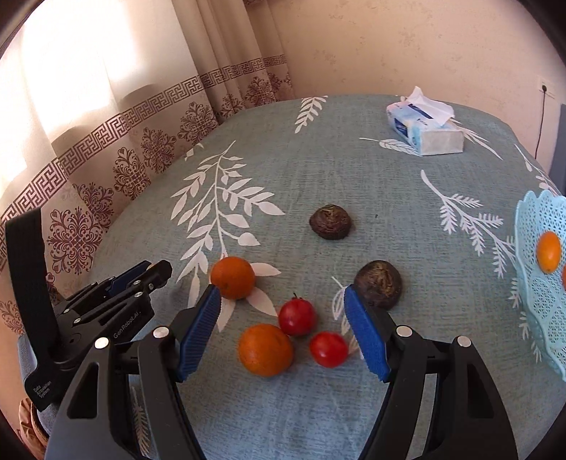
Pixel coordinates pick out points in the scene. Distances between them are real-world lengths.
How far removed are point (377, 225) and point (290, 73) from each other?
1.087 metres

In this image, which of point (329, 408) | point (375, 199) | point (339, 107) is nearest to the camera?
point (329, 408)

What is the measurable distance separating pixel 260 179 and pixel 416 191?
0.212 metres

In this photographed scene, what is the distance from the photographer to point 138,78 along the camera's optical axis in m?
0.368

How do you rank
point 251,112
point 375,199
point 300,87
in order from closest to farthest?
point 375,199 < point 251,112 < point 300,87

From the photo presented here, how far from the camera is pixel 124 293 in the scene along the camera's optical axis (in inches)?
4.87

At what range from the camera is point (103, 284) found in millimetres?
156

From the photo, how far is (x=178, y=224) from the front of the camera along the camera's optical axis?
295 mm

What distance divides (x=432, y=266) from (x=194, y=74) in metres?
0.655

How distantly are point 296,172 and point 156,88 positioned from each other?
1.557 feet

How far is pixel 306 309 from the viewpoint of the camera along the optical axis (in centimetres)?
15.1

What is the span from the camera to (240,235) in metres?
0.249

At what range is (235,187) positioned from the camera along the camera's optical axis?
32.0cm

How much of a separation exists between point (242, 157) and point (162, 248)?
0.212 meters

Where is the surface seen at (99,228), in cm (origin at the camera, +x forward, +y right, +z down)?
(30.4, -33.8, -0.4)

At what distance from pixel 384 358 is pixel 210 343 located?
5.88 inches

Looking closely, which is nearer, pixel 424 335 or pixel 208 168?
pixel 424 335

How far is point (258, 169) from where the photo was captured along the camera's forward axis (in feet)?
1.095

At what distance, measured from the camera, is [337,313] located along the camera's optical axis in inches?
6.40

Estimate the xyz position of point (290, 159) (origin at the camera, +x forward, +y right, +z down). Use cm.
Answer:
(33.1, 1.2, -10.9)

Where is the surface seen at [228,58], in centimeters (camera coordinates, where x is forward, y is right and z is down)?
(54.8, -17.4, -56.1)

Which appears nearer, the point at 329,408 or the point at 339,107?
the point at 329,408

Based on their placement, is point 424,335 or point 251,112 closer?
point 424,335
